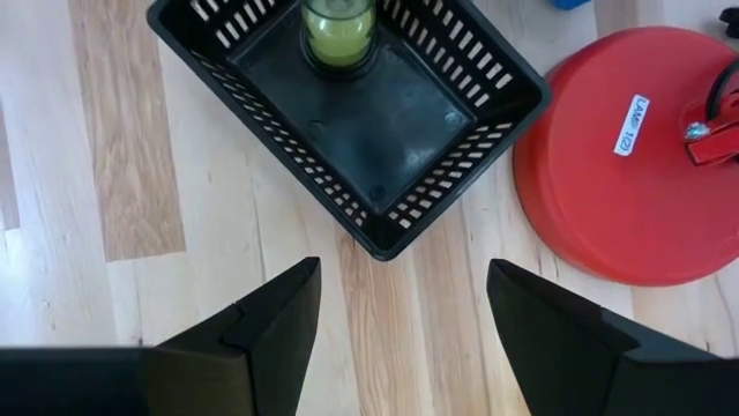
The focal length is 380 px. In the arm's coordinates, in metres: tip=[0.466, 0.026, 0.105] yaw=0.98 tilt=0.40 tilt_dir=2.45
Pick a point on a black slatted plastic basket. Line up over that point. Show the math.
Black slatted plastic basket: at (388, 136)
Going straight down, the gripper lands at: (388, 256)
Gap right in the image ≈ 0.005 m
Gap up in the image ≈ 0.066 m
Image right, in the arm's axes = (cos(yaw), sin(yaw)) = (cos(0.98), sin(0.98)) = (0.557, 0.830)
Image up, in the arm's axes = (-sin(yaw), cos(yaw)) = (-0.830, 0.557)
Move = gap right × image right + gap up × image up = 0.005 × (0.557, 0.830) + 0.066 × (-0.830, 0.557) = (-0.052, 0.041) m
New position = tip + move = (0.466, 0.026) + (-0.052, 0.041) = (0.414, 0.067) m
Distance to move = √((-0.052)² + 0.041²) = 0.066 m
Lined up already (within 0.02 m)? 0.066 ≥ 0.02, so no
